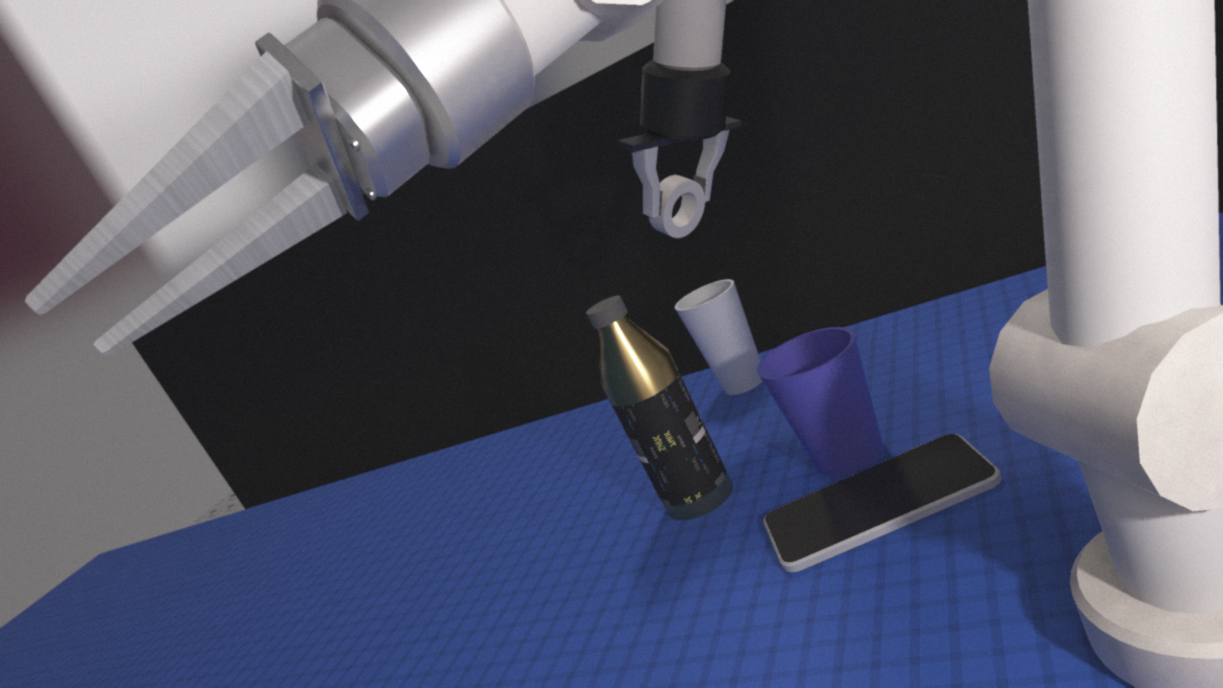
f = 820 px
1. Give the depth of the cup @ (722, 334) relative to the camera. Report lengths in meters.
0.828 m
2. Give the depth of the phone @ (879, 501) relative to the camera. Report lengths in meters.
0.559 m
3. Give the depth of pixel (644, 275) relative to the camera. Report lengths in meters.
1.284 m
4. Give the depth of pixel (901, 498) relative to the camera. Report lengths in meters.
0.551 m
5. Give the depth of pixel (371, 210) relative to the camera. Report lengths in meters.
1.397 m
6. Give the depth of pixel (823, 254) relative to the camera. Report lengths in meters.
1.179 m
